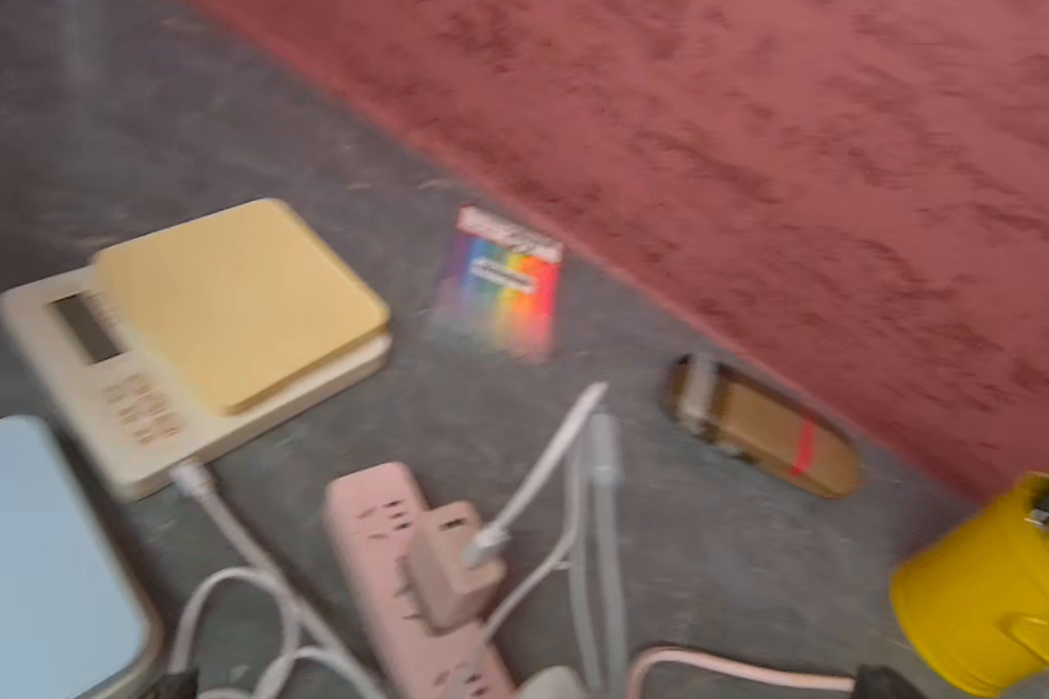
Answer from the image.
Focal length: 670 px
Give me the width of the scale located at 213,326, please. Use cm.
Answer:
About 17.6 cm.
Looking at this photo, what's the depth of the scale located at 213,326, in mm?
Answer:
About 383 mm from the camera.
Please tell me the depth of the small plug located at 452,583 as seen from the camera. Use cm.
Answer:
It's about 29.8 cm away.
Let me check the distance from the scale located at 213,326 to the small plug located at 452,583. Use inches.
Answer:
My estimate is 7.8 in.
